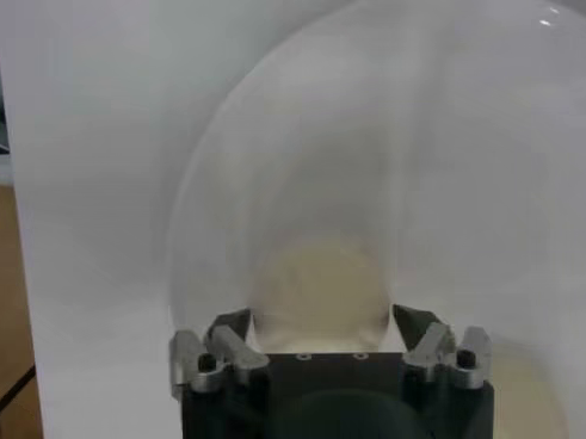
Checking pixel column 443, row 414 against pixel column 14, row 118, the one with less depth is pixel column 443, row 414.
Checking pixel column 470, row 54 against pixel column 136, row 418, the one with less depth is pixel column 470, row 54.
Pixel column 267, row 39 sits 230 mm from the camera.
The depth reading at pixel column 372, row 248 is 232 mm.
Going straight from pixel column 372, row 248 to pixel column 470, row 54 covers 120 mm.
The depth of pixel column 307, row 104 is 216 mm.
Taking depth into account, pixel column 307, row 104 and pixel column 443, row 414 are 161 mm apart.
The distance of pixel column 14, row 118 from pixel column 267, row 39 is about 157 mm.
